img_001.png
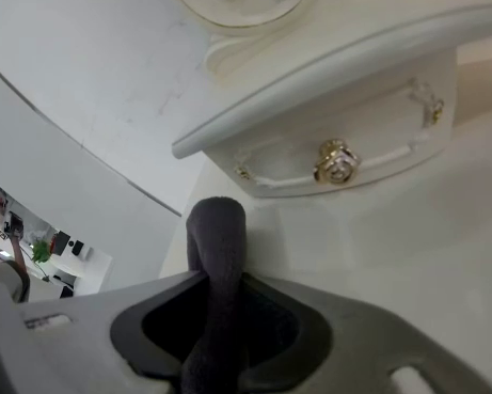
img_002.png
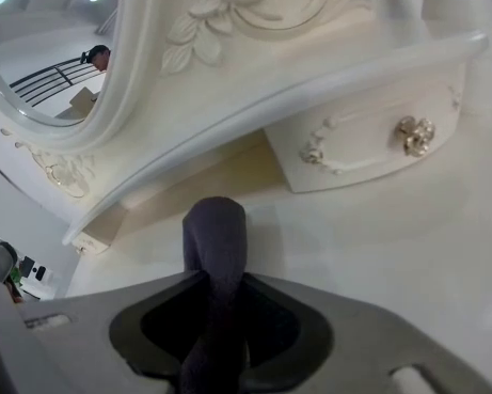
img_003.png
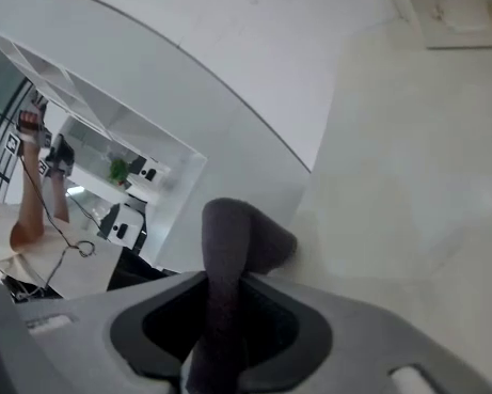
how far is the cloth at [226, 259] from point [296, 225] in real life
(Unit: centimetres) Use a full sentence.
The actual distance between point [296, 225] and the cloth at [226, 259] is close to 7.7cm.
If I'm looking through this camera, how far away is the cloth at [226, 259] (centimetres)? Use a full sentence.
From the lens, the cloth at [226, 259] is about 10.0cm away.
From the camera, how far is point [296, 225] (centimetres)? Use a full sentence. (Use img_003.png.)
The distance between the lens and point [296, 225] is 14.8cm.
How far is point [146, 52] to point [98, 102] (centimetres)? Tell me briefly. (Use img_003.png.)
Straight-line distance, point [146, 52] to point [98, 102]: 40.7cm.
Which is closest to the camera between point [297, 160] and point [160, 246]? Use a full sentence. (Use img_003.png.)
Checking point [297, 160] against point [160, 246], the one with less depth is point [160, 246].
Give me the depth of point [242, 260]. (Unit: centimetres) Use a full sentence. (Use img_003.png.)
Point [242, 260] has a depth from the camera of 10.3cm.
